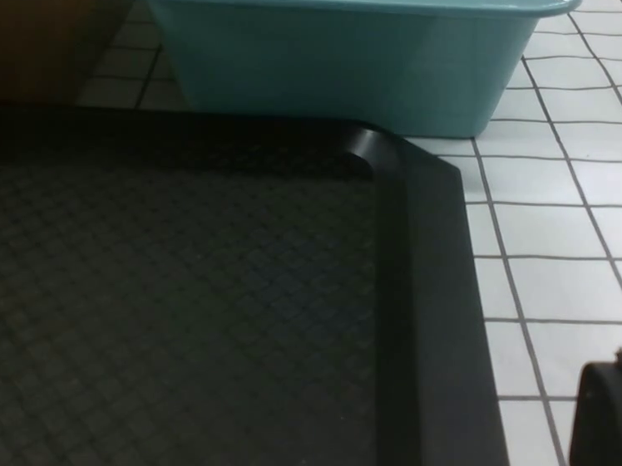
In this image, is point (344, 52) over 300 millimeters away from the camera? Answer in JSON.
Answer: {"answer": true}
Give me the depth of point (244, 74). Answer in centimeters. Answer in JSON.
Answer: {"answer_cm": 40.5}
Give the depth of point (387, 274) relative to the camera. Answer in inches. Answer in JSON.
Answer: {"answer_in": 13.2}
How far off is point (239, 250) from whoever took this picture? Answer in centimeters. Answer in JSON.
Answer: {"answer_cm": 35.2}
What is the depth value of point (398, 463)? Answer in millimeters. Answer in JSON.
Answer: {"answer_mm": 253}
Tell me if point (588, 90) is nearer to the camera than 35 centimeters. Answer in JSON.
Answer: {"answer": false}
